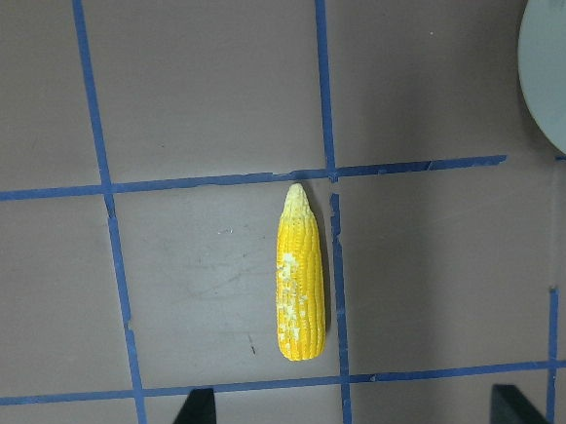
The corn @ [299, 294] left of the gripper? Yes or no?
Yes
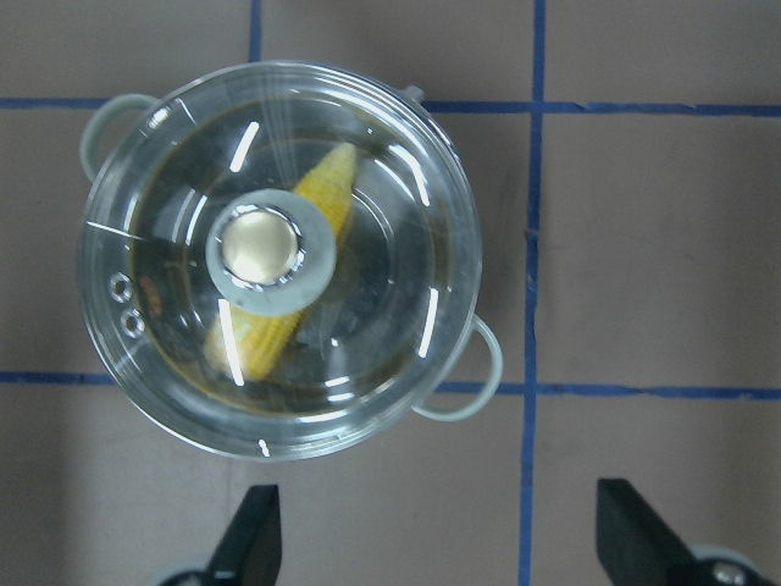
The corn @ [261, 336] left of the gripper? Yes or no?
Yes
